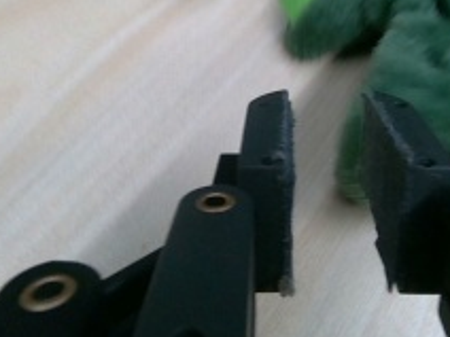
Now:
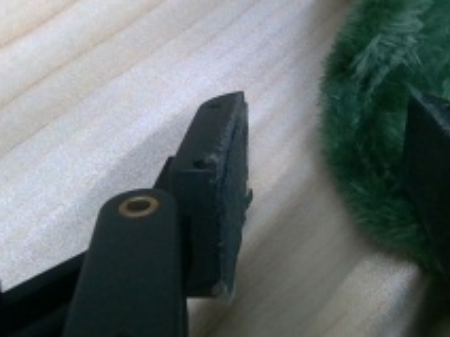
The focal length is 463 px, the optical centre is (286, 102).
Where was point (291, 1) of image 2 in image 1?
out of view
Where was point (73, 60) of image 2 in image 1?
out of view
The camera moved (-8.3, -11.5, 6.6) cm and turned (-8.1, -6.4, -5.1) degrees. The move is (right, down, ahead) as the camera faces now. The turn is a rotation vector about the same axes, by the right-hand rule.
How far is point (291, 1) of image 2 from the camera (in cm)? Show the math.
Match in image 1: out of view, so can't triangulate
Depth ≈ 13.4 cm
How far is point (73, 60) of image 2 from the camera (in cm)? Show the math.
Match in image 1: out of view, so can't triangulate
Depth ≈ 11.9 cm
